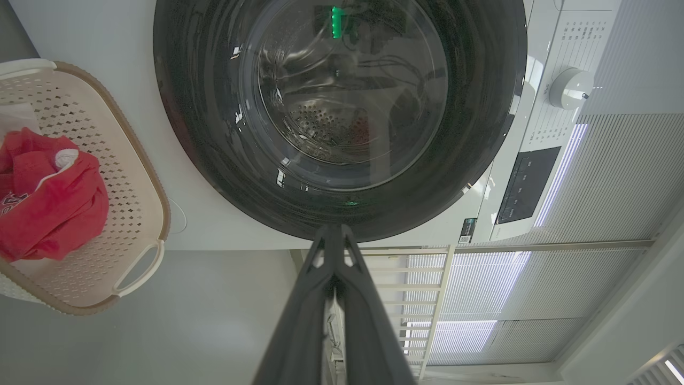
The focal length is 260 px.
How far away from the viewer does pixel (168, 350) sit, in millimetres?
roughly 654 mm
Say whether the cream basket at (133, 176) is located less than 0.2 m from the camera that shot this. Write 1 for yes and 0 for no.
0
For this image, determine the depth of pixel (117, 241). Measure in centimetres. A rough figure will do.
roughly 45 cm
